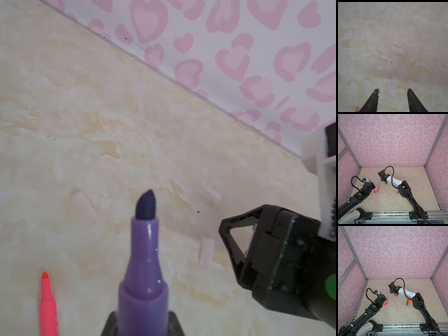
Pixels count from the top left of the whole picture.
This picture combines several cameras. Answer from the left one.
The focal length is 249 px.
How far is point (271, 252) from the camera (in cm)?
17.7
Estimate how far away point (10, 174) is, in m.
0.28
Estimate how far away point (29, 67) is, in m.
0.37
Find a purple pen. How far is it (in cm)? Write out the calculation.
Location: (142, 270)
Edge pixels: (118, 297), (168, 298)
Apparent size = sqrt((168 - 118)^2 + (298 - 297)^2) = 50 px
Actual size: about 1.3 cm
Depth = focal length * actual size / apparent size = 249 * 1.3 / 50 = 6.5 cm
